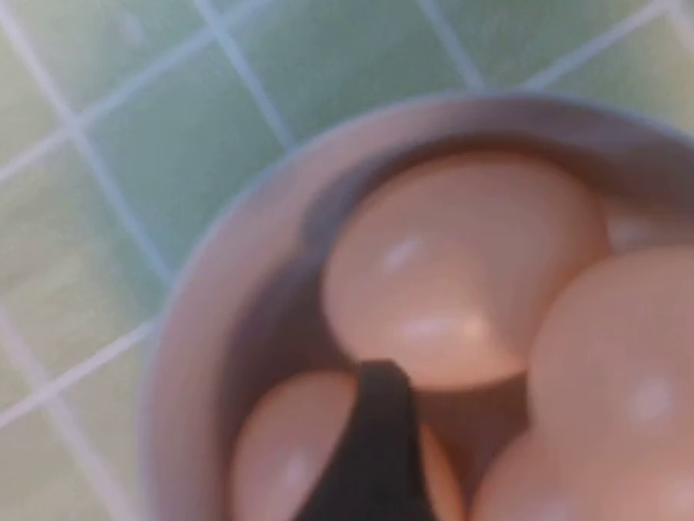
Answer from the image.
3D distance between the surface at [84, 391] and the surface at [202, 330]: 1.9 in
measured distance the surface at [144, 226] to the surface at [273, 229]: 1.6 in
the surface at [422, 71] depth: 7.8 in
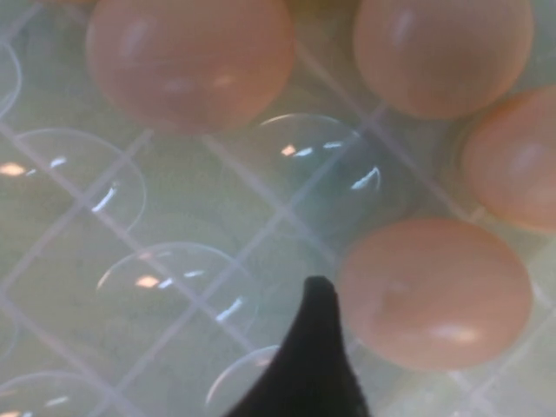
3D distance between the surface at [360, 122] and the surface at [89, 97]: 3.3 in
measured distance the surface at [115, 17] to the surface at [334, 61]: 2.6 in
the surface at [71, 73] depth: 6.4 in
